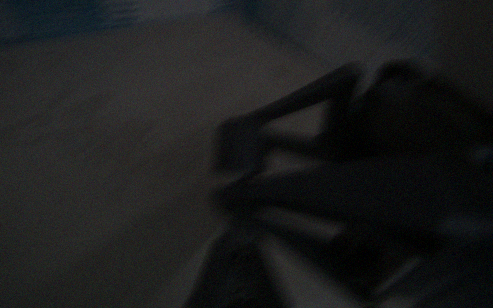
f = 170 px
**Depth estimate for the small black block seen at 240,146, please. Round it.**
~8 cm

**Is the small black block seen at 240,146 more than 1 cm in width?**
yes

